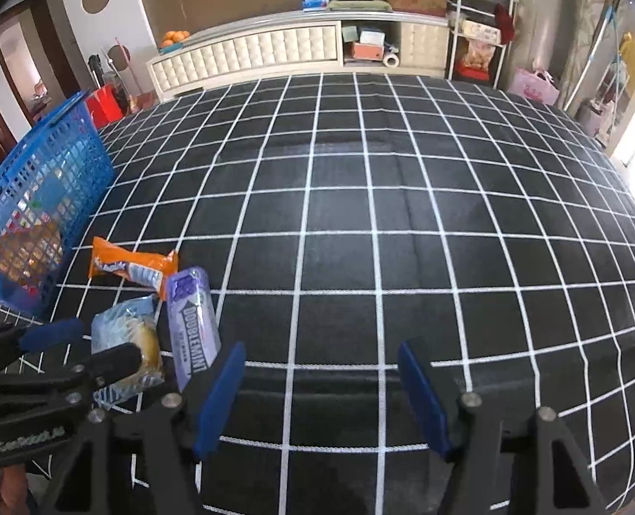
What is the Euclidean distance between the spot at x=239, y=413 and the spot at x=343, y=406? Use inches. I'd say 2.3 in.
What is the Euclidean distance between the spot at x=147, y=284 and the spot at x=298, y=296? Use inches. I'd say 4.3 in.
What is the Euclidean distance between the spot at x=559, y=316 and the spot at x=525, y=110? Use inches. I'd say 13.9 in.
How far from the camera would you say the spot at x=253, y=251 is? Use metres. Somewhere near 0.194 m.
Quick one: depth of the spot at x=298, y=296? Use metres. It's 0.171 m away.
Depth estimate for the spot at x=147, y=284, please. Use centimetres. I'd say 17.2 cm.
